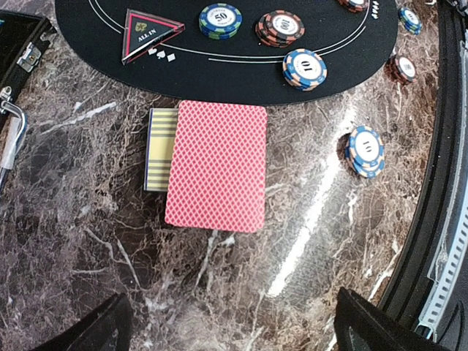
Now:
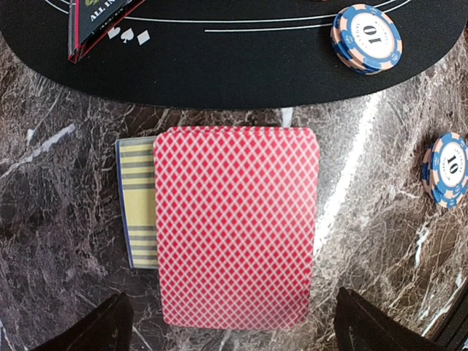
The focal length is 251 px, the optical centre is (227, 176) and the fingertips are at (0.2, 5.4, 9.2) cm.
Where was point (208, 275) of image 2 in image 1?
[202, 186]
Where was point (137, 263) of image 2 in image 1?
[149, 186]
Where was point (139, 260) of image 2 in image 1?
[152, 184]
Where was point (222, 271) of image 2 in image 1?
[211, 185]
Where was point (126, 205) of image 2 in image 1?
[150, 146]
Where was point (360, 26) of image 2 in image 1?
[299, 61]
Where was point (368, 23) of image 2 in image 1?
[305, 59]
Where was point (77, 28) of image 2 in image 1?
[128, 44]
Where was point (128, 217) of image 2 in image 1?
[150, 154]
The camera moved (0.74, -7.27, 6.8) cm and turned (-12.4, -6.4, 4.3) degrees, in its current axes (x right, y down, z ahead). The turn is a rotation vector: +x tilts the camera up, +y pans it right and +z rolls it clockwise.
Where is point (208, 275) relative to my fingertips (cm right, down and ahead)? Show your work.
Same point in image 1: (202, 186)
Lens distortion: small
Corrected for the turn = (202, 186) rotated by (12.4, 6.4, -4.3) degrees = (229, 132)
Parallax in y = 132 - 275 = -143 px
Pixels from centre = 132 - 176 = -44 px
Depth = (focal length × move down - pixels from centre × move ahead) / parallax = (251 × (-7.27) - (-44) × 6.8) / (-143) = (-1824.77 - (-299.2)) / (-143) = -1525.57 / (-143) = 10.7 cm
Right of the camera ≈ -0.8 cm
Down from the camera ≈ 4.4 cm
Offset = (right, down, depth) - fingertips = (-0.8, 4.4, 10.7) - (0.2, 5.4, 9.2) = (-1.0, -1.0, 1.5) cm
Between the fingers? no
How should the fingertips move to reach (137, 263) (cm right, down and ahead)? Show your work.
Same point in image 1: (149, 186)
Lens distortion: large, but it mostly cancels out here
Corrected for the turn = (149, 186) rotated by (12.4, 6.4, -4.3) degrees = (177, 136)
Parallax in y = 136 - 263 = -127 px
Pixels from centre = 136 - 176 = -40 px
Depth = (focal length × move down - pixels from centre × move ahead) / parallax = (251 × (-7.27) - (-40) × 6.8) / (-127) = (-1824.77 - (-272)) / (-127) = -1552.77 / (-127) = 12.2 cm
Right of the camera ≈ -4.8 cm
Down from the camera ≈ 4.6 cm
Offset = (right, down, depth) - fingertips = (-4.8, 4.6, 12.2) - (0.2, 5.4, 9.2) = (-5.0, -0.8, 3.0) cm
Between the fingers? no
